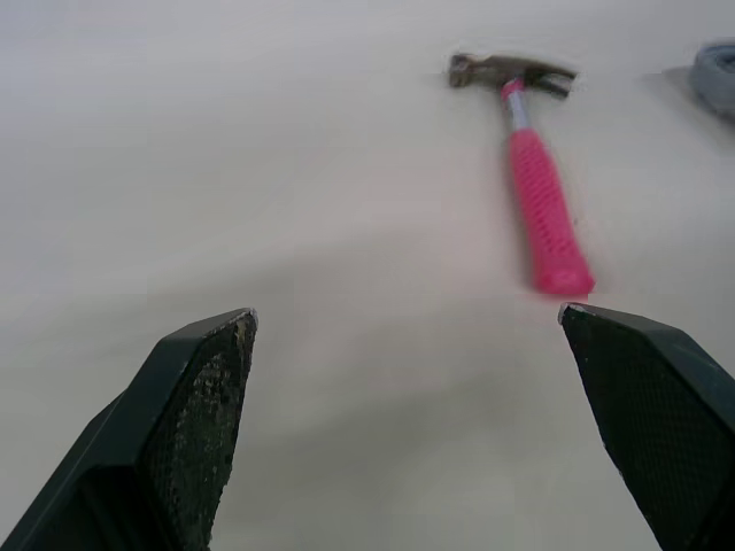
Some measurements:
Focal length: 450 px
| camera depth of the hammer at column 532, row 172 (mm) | 202 |
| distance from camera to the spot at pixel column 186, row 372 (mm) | 66 |
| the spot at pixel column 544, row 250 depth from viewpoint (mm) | 175 |
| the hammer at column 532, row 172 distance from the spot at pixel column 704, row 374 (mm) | 153 |
